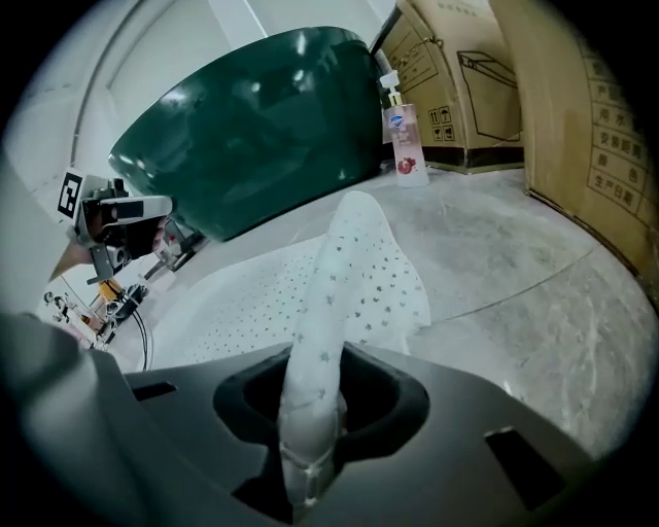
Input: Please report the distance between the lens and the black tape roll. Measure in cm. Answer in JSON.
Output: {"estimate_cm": null}
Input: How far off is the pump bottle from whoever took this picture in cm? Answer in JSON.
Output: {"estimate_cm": 24.2}
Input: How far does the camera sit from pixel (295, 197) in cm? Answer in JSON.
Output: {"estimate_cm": 49.3}
